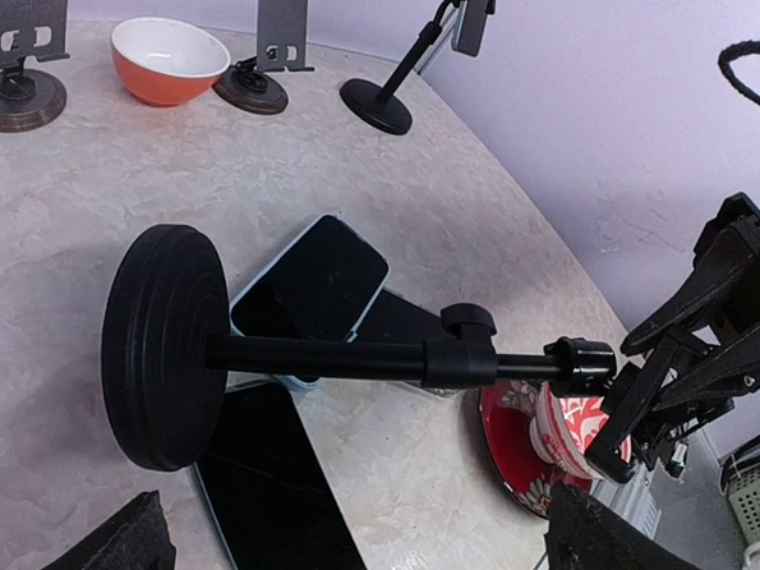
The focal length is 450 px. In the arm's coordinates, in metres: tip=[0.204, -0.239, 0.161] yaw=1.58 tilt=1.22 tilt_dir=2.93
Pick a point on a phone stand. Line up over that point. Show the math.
Phone stand: at (170, 349)
Spot straight below the gripper: (206, 564)
Error right in the image ~ -0.044 m
Error up in the image ~ 0.067 m
Image right, in the arm's axes = (cos(yaw), sin(yaw)) = (cos(1.58), sin(1.58)) = (-0.009, 1.000)
Image up, in the arm's axes = (-sin(yaw), cos(yaw)) = (-1.000, -0.009)
Move = error right * image right + error up * image up = -0.044 * (-0.009, 1.000) + 0.067 * (-1.000, -0.009) = (-0.067, -0.045) m
Goal = tip + move = (0.204, -0.239) + (-0.067, -0.045) = (0.137, -0.284) m
Length of the move = sqrt((-0.067)**2 + (-0.045)**2) = 0.081 m
Already lined up (within 0.02 m)? 0.081 >= 0.02, so no
